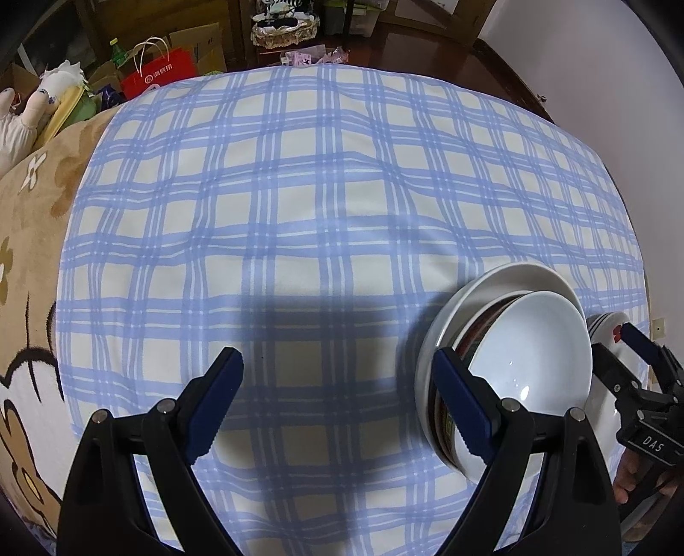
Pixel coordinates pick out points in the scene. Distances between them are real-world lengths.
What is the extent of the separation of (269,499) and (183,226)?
212 millimetres

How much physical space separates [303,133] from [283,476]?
0.26 meters

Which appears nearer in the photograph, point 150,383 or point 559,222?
point 150,383

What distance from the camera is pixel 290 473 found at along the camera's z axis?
13.6 cm

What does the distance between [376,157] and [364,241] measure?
7.7cm

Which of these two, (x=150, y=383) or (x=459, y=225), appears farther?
(x=459, y=225)

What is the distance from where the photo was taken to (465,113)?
23.5 centimetres

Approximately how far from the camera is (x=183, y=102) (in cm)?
19.9

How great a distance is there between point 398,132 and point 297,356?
20.7 centimetres

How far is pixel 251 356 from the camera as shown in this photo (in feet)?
0.50

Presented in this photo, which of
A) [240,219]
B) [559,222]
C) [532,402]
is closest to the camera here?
[532,402]

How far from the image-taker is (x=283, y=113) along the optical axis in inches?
7.89

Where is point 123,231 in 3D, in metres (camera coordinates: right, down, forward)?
(-0.181, -0.040, 0.165)

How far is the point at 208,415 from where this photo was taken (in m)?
0.07

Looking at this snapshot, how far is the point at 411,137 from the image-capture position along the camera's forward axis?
21.3cm

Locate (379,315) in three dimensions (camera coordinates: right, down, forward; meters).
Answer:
(0.026, 0.024, 0.165)

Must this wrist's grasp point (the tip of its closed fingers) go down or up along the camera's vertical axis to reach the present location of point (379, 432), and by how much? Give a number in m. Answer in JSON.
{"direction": "down", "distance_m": 0.065}

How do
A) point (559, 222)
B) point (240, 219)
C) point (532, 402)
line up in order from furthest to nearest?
point (559, 222) > point (240, 219) > point (532, 402)

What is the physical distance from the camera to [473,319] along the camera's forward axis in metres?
0.12

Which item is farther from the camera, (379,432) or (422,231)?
(422,231)

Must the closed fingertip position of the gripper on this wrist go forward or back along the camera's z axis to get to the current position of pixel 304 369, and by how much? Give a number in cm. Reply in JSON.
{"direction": "forward", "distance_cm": 2.3}

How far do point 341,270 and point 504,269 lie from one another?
0.10 m

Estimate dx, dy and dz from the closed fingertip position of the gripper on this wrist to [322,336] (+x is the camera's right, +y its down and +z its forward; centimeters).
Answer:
(-1.0, 0.1, 2.9)

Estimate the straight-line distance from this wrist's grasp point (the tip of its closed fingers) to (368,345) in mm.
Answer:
36

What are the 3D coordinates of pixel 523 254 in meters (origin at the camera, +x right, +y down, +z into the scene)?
(0.162, -0.021, 0.189)

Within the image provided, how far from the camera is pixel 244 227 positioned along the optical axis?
0.18 m

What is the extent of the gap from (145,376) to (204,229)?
11.6cm
